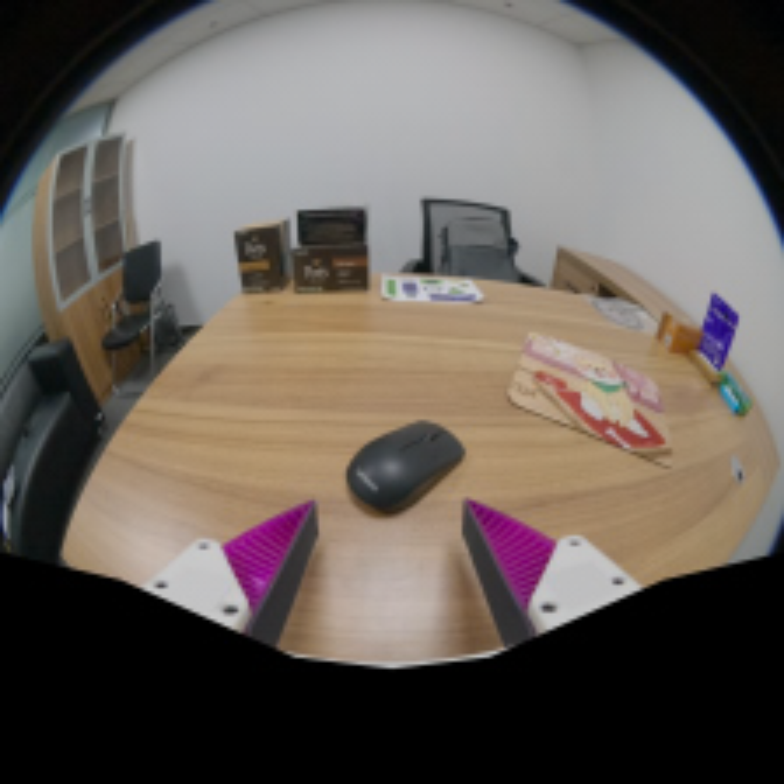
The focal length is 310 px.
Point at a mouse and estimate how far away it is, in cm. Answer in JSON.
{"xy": [397, 470], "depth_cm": 22.9}
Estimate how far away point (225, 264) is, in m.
1.674
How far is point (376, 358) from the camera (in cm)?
39.7
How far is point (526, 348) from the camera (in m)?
0.426
